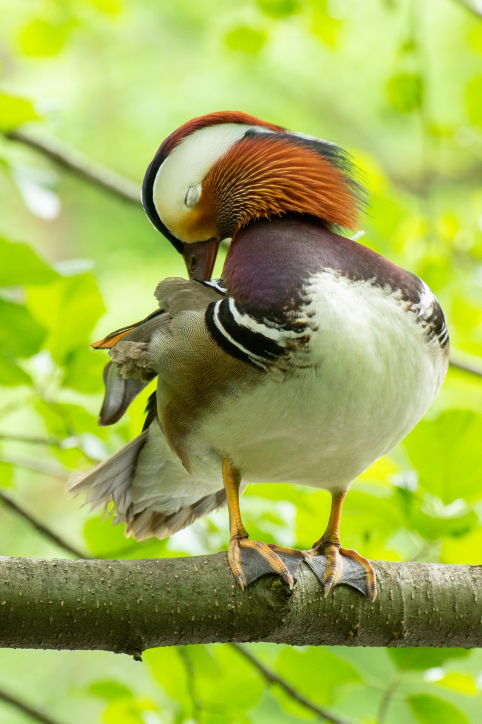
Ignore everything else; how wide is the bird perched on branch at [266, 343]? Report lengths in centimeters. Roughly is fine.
Around 18 centimeters.
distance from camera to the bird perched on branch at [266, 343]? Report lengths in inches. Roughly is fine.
Around 22 inches.
